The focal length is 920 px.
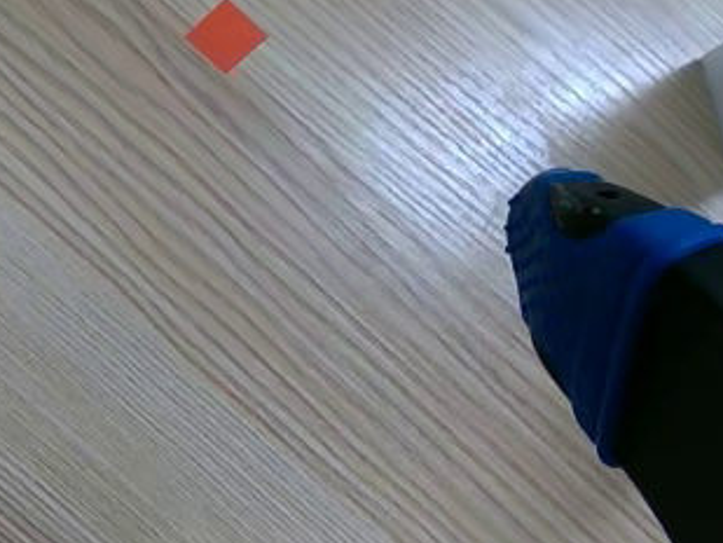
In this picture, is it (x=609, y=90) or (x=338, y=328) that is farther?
(x=609, y=90)

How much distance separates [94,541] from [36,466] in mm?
28

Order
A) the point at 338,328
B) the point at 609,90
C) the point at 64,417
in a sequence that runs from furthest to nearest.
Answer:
the point at 609,90 > the point at 338,328 > the point at 64,417

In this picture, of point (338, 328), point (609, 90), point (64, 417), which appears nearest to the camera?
point (64, 417)

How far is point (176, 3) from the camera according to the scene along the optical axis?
11.76 inches

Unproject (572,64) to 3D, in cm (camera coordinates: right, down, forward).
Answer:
(7.5, -7.5, 32.7)

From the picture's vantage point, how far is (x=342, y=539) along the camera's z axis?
29.5 centimetres

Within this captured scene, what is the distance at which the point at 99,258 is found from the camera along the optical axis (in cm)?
28.7

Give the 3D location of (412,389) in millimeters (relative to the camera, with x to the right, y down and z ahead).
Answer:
(16, 38, 304)

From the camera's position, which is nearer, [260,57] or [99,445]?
[99,445]

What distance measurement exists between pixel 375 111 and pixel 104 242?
100mm

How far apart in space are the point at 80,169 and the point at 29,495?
0.329ft

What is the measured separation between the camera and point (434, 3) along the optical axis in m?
0.318

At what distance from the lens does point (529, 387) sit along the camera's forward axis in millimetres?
312

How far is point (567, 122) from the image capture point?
32.4 centimetres

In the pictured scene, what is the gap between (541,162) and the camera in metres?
0.321

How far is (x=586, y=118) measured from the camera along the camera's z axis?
0.326m

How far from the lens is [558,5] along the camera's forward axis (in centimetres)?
32.8

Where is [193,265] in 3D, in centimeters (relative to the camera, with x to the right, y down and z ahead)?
(-5.4, -0.2, 29.3)

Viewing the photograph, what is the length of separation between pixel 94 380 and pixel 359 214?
3.91 inches

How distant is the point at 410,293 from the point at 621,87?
0.359ft
